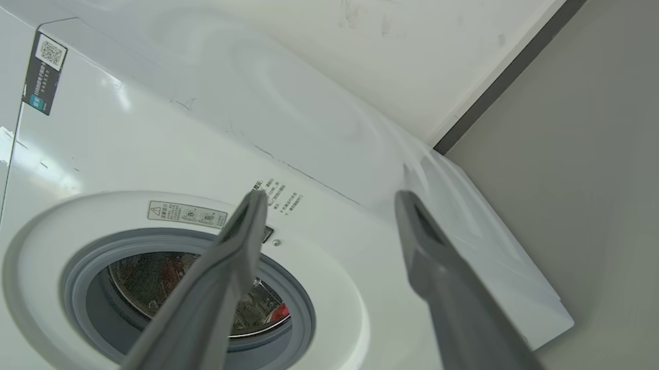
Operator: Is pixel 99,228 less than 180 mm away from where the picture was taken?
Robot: Nope
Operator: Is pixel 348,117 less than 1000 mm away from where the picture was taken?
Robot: Yep
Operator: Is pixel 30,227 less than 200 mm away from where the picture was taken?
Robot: Nope
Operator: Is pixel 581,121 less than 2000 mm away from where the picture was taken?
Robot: Yep
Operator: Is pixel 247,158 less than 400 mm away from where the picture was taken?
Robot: Yep
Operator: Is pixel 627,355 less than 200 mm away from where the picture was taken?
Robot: Nope
